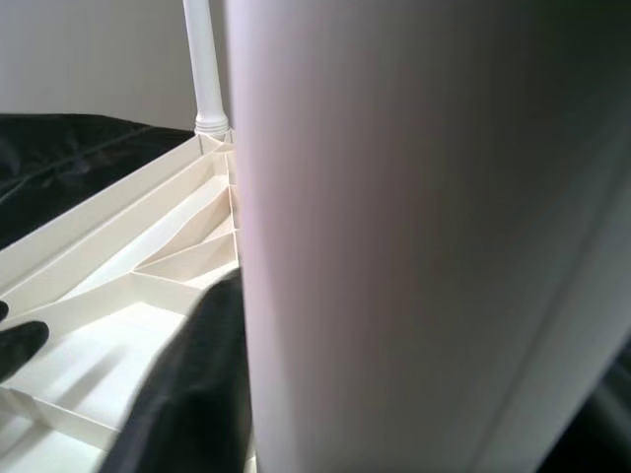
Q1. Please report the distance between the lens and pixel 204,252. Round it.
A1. Roughly 0.37 meters

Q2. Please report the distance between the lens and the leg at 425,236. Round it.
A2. Roughly 0.05 meters

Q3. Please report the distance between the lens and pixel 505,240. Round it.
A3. Roughly 0.05 meters

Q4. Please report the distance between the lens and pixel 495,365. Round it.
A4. Roughly 0.06 meters

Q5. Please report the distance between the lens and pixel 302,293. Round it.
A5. Roughly 0.06 meters

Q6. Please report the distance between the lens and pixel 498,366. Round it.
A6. Roughly 0.06 meters

